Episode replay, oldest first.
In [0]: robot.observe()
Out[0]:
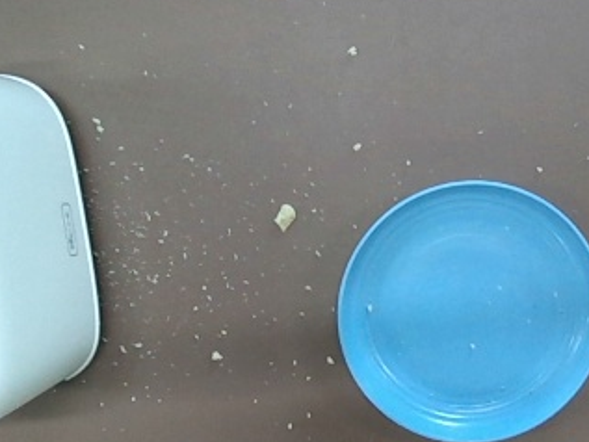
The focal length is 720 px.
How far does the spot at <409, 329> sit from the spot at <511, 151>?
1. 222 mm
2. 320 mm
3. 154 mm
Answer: 3
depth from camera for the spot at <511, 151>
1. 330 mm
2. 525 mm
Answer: 2
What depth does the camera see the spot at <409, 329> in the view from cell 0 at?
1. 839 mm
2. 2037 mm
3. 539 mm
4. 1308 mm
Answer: 3
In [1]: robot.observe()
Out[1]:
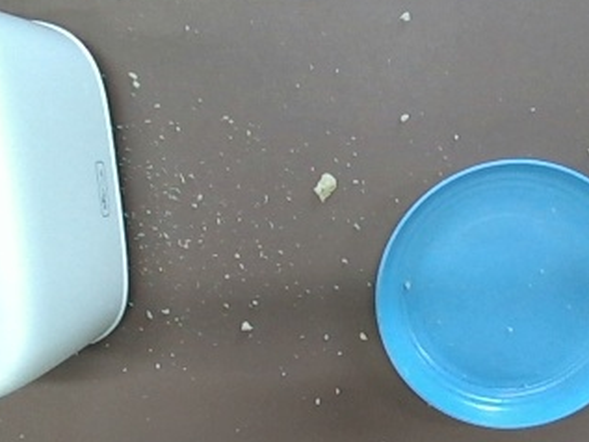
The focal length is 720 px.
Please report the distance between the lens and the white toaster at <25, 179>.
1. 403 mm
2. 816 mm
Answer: 1
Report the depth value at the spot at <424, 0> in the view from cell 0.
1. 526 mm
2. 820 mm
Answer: 1
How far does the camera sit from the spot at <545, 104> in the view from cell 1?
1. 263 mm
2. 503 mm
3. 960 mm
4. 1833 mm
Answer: 2
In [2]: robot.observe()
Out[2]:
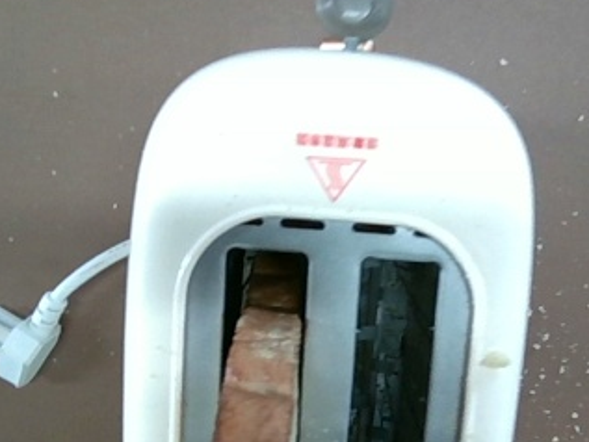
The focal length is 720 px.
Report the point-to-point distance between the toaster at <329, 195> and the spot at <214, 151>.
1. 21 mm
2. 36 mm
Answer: 2
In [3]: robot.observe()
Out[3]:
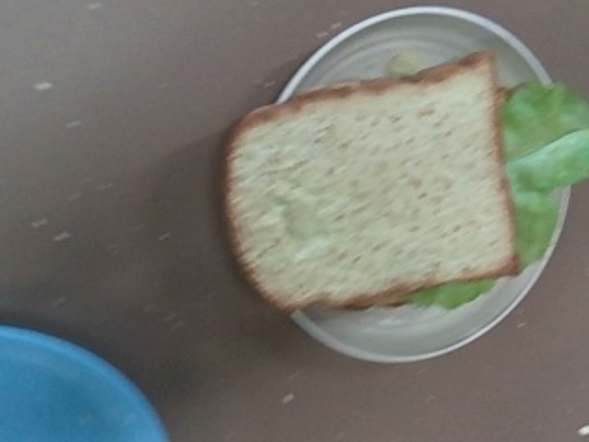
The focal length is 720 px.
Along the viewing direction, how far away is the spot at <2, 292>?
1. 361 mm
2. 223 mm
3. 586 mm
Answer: 1
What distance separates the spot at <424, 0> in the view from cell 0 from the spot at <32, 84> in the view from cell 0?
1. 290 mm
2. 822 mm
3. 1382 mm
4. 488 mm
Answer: 1
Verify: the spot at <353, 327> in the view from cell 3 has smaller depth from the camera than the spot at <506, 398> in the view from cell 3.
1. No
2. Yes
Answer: 2
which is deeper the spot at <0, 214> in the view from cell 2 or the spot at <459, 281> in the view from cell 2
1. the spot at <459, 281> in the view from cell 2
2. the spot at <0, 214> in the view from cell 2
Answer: 2
